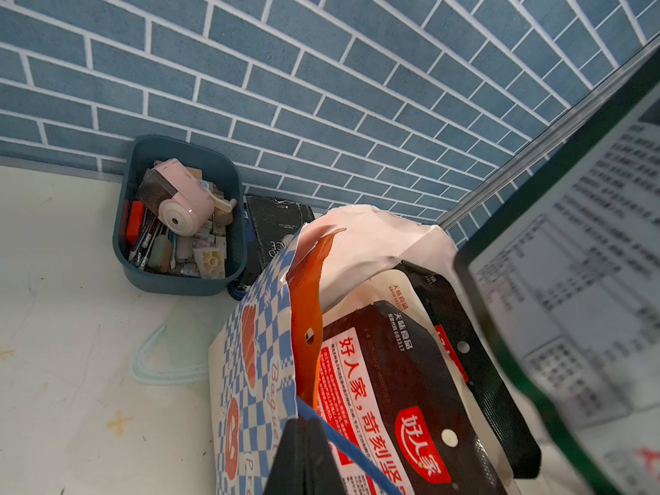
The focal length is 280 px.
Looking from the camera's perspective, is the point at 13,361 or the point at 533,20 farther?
the point at 533,20

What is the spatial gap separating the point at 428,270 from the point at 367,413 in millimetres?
125

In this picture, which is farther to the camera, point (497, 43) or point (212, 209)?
point (497, 43)

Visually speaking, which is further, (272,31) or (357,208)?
(272,31)

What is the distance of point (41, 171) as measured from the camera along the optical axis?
36.6 centimetres

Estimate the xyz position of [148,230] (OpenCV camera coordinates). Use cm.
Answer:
(-25.6, -2.2, 36.8)

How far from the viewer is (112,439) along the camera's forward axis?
0.26 m

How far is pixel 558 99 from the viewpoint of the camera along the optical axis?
2.108 feet

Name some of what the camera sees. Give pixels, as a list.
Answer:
- blue cord handle (344, 447)

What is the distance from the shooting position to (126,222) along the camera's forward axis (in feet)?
1.17

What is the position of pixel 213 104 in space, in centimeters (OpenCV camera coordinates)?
(-17.9, -20.2, 41.7)

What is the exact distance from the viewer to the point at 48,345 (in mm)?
273

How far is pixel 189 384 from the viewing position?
1.073 feet

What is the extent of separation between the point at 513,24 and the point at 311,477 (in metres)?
0.62

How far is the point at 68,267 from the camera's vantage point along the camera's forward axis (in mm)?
322

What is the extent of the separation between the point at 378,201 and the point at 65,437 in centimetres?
69.2

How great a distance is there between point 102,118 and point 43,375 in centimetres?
32.4

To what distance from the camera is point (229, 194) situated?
48.4 cm
